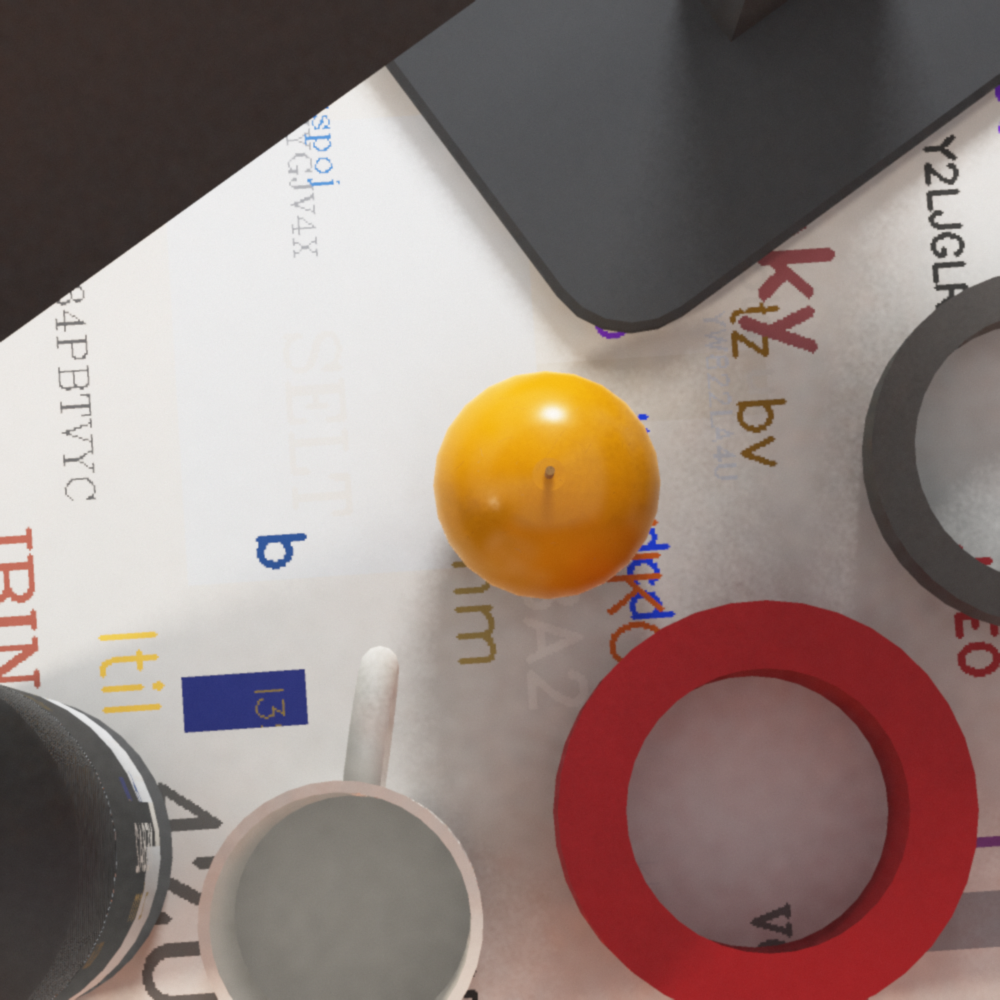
**Question:** Determine whether the mug at x=343, y=883 is positioned at a distance of less than 55 centimetres from the camera. Write 1 for yes and 0 for no.
**Answer:** 0

**Question:** Distance of the spot at pixel x=733, y=829 from the lens in cm? Use a full sentence.
**Answer:** From the viewpoint of this photo, the spot at pixel x=733, y=829 is 95.5 centimetres away.

**Question:** Need depth of the spot at pixel x=17, y=525 from the camera. (in cm) Use a full sentence.
**Answer:** The range from the camera to the spot at pixel x=17, y=525 is 96.2 centimetres.

**Question:** What's the length of the vector from the mug at x=343, y=883 to the spot at pixel x=854, y=598 in cm? Use a full sentence.
**Answer:** In the real scene, the mug at x=343, y=883 and the spot at pixel x=854, y=598 are separated by 16.5 centimetres, point to point.

**Question:** Report the depth value at the spot at pixel x=854, y=598. (in cm) Use a full sentence.
**Answer:** The spot at pixel x=854, y=598 has a depth from the camera of 96.2 centimetres.

**Question:** I want to know how far the spot at pixel x=566, y=277 is from the camera. (in cm) Use a full sentence.
**Answer:** The distance between the lens and the spot at pixel x=566, y=277 is 96.0 centimetres.

**Question:** How far off is the spot at pixel x=455, y=260 from whoever took this picture in cm? Use a full sentence.
**Answer:** The camera is separated from the spot at pixel x=455, y=260 by 97.0 centimetres.

